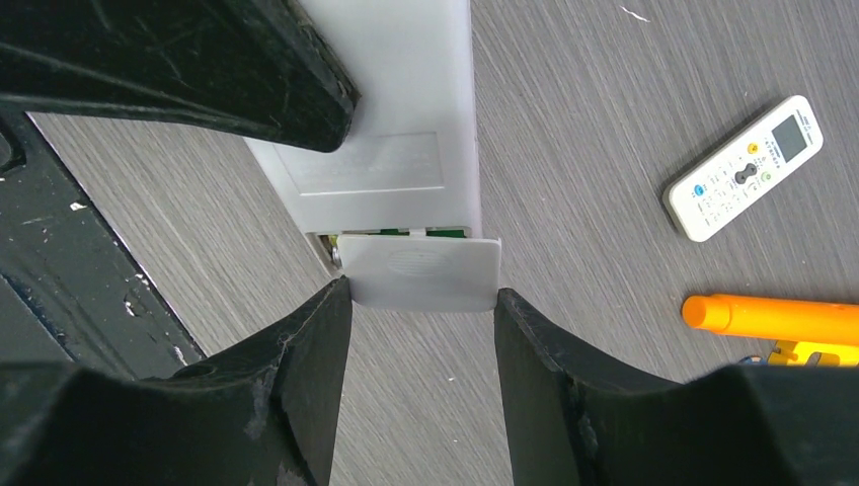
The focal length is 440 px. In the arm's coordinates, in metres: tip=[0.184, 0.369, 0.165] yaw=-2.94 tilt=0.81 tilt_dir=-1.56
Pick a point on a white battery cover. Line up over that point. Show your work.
White battery cover: at (419, 271)
Where the gripper would land: (423, 293)
Offset right in the picture ≈ -0.003 m
Offset up in the picture ≈ 0.009 m
Picture right, in the arm's axes = (cos(yaw), sin(yaw)) = (cos(-2.94), sin(-2.94)) = (-0.980, -0.200)
Picture up, in the arm's axes = (-sin(yaw), cos(yaw)) = (0.200, -0.980)
Move = offset right × picture right + offset up × picture up = -0.003 × (-0.980, -0.200) + 0.009 × (0.200, -0.980) = (0.005, -0.008) m
New position = tip + move = (0.184, 0.369) + (0.005, -0.008) = (0.189, 0.361) m
Length of the move = √(0.005² + (-0.008)²) = 0.009 m
Lined up before the move (within 0.02 m)? 0.009 < 0.02, so yes
